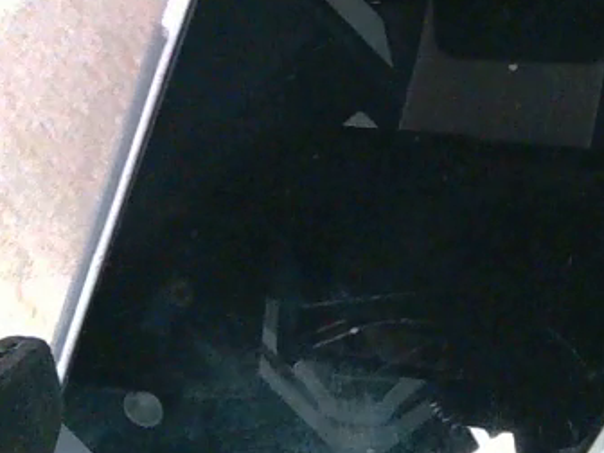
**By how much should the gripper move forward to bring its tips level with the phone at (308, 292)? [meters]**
Estimated 0.01 meters.

